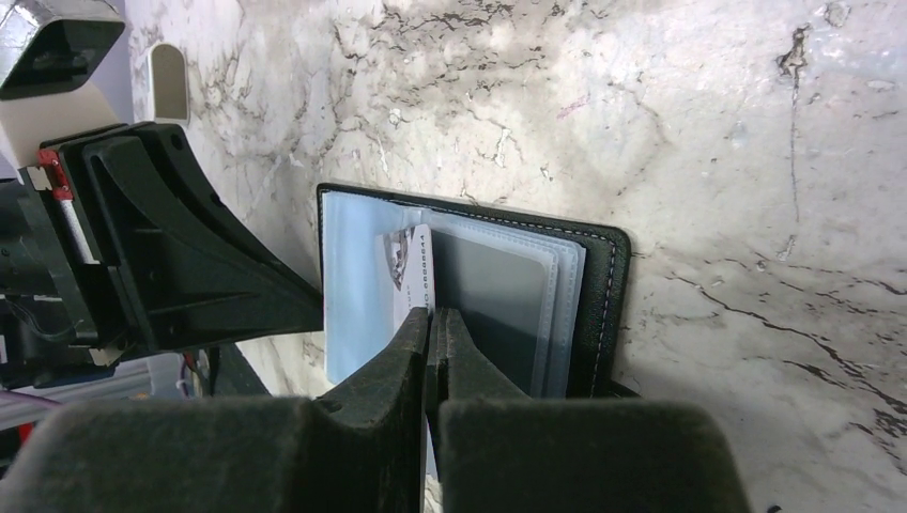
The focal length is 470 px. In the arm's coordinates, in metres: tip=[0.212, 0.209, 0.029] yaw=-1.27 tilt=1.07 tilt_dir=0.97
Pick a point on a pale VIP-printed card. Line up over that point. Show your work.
Pale VIP-printed card: pixel (404, 246)
Going straight down, the gripper lands at: (478, 307)
Error right in the image ≈ -0.025 m
Error up in the image ≈ 0.021 m
Image right, in the arm's axes = (cos(yaw), sin(yaw)) = (cos(-1.27), sin(-1.27)) = (0.296, -0.955)
Image up, in the arm's axes = (-sin(yaw), cos(yaw)) = (0.955, 0.296)
Move = error right × image right + error up × image up = -0.025 × (0.296, -0.955) + 0.021 × (0.955, 0.296) = (0.013, 0.030) m
Goal = tip + move = (0.212, 0.209) + (0.013, 0.030) = (0.225, 0.239) m
Length of the move = √(0.013² + 0.030²) = 0.033 m
Lined up before the move (within 0.02 m)? 0.033 ≥ 0.02, so no
